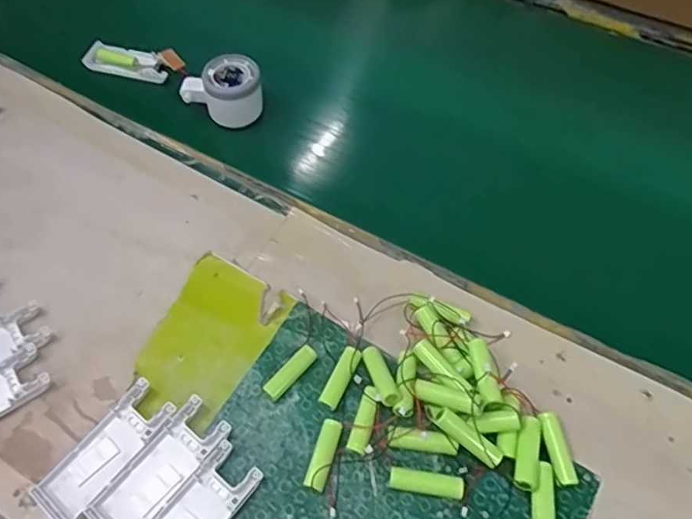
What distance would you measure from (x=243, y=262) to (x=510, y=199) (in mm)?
357

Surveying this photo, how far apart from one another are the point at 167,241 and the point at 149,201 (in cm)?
4.7

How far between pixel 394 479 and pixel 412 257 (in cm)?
19.0

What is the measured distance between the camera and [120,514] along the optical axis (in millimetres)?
390

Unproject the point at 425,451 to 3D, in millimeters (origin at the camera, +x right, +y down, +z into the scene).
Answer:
(53, 134, 419)

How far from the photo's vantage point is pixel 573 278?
0.714m

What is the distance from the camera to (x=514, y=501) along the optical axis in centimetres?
41.3

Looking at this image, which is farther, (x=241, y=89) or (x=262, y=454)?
(x=241, y=89)

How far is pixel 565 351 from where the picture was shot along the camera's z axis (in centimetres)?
47.5

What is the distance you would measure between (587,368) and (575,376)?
13mm

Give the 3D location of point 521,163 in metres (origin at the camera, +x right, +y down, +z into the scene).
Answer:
(0.201, -0.113, 0.700)

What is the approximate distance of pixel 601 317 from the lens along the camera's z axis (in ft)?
2.309

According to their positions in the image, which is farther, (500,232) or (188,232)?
(500,232)

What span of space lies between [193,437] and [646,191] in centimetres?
56.5

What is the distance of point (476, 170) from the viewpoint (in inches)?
27.52

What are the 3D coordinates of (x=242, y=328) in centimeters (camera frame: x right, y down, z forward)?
(-8.5, 5.6, 46.7)

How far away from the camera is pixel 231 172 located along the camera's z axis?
0.557 m

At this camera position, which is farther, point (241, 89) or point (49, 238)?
point (241, 89)

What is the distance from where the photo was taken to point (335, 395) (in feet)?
1.436

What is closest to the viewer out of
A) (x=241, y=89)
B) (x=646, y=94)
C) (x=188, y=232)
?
(x=188, y=232)

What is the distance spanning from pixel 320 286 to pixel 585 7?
499 millimetres

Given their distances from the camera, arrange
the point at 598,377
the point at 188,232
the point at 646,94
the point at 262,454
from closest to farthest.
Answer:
the point at 262,454, the point at 598,377, the point at 188,232, the point at 646,94

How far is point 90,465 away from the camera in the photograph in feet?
1.321
